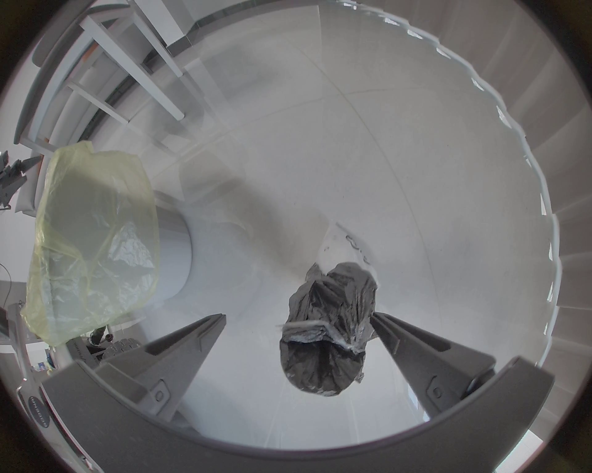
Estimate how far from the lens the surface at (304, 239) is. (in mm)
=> 244
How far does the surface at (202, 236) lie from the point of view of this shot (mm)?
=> 271
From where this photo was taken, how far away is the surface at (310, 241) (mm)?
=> 243
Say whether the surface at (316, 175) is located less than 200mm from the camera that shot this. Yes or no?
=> no
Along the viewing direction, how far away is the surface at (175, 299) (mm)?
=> 269
